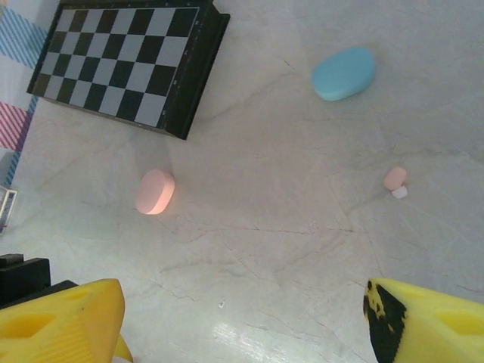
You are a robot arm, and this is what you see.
**Question:** In terms of the image's left and right, which way does the pink oval plastic charging case near <156, 188> go to reach the light blue case near <345, 73>?
**Answer:** right

**Question:** Down or up in the picture: which way must the light blue case near <345, 73> go to end up at the pink oval plastic charging case near <156, 188>?
**Answer:** down

**Question:** After a forward step of 0.1 m, would the gripper's fingertips sit beyond the light blue case near <345, 73>? Yes or no?
**Answer:** no

